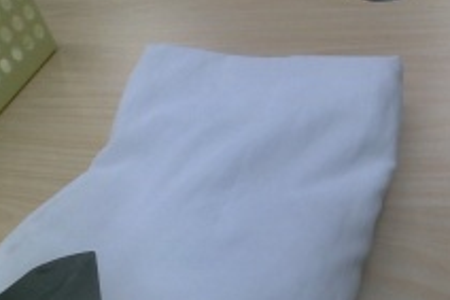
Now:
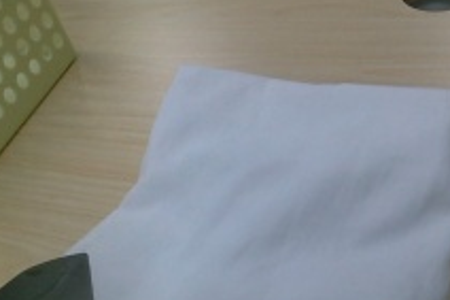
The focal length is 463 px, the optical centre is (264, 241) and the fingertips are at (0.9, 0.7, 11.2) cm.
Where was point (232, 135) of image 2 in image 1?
[191, 101]
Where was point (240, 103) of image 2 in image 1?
[200, 74]
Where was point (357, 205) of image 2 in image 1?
[298, 153]
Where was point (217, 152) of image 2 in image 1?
[178, 115]
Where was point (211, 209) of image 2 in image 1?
[169, 162]
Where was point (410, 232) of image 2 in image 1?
[345, 174]
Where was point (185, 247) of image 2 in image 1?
[146, 194]
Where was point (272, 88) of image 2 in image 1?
[230, 62]
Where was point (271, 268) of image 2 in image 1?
[220, 205]
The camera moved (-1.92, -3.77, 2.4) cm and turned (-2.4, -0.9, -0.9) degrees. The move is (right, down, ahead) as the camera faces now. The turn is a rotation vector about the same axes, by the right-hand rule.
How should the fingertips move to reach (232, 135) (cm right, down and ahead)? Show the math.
Same point in image 1: (191, 101)
Lens distortion: small
With the camera's turn undone = (191, 101) rotated by (2.4, 0.9, 0.9) degrees = (200, 79)
Shift in y = 79 − 135 = -56 px
Pixels from centre = 79 − 241 = -162 px
Depth = (focal length × move down − pixels from centre × move ahead) ÷ shift = (463 × (-3.77) − (-162) × 2.4) ÷ (-56) = (-1745.51 − (-388.8)) ÷ (-56) = -1356.71 ÷ (-56) = 24.2 cm
Right of the camera = (x − centre x) × depth ÷ focal length = (232 − 264) × 24.2 ÷ 463 = -1.7 cm
Down from the camera = (y − centre y) × depth ÷ focal length = (135 − 241) × 24.2 ÷ 463 = -5.5 cm
From the fingertips = (right, down, depth) − fingertips = (-1.7, -5.5, 24.2) − (0.9, 0.7, 11.2) = (-2.6, -6.2, 13.0) cm
Between the fingers? no
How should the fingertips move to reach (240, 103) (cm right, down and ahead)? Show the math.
Same point in image 1: (200, 74)
Lens distortion: small
With the camera's turn undone = (200, 74) rotated by (2.4, 0.9, 0.9) degrees = (209, 51)
Shift in y = 51 − 103 = -52 px
Pixels from centre = 51 − 241 = -190 px
Depth = (focal length × move down − pixels from centre × move ahead) ÷ shift = (463 × (-3.77) − (-190) × 2.4) ÷ (-52) = (-1745.51 − (-456)) ÷ (-52) = -1289.51 ÷ (-52) = 24.8 cm
Right of the camera = (x − centre x) × depth ÷ focal length = (240 − 264) × 24.8 ÷ 463 = -1.3 cm
Down from the camera = (y − centre y) × depth ÷ focal length = (103 − 241) × 24.8 ÷ 463 = -7.4 cm
From the fingertips = (right, down, depth) − fingertips = (-1.3, -7.4, 24.8) − (0.9, 0.7, 11.2) = (-2.2, -8.1, 13.6) cm
Between the fingers? no
